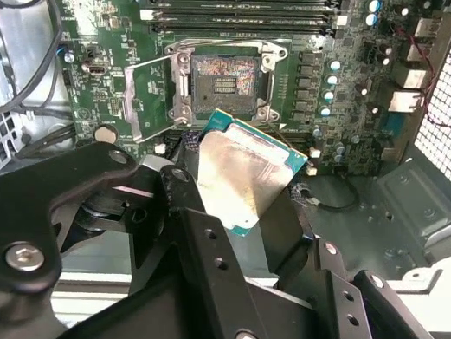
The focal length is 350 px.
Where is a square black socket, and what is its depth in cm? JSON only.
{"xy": [224, 78], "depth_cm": 29.8}
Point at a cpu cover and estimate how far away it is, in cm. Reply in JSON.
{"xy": [131, 94], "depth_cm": 30.6}
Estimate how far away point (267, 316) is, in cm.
8.0
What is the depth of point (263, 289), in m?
0.088
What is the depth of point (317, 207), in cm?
31.9
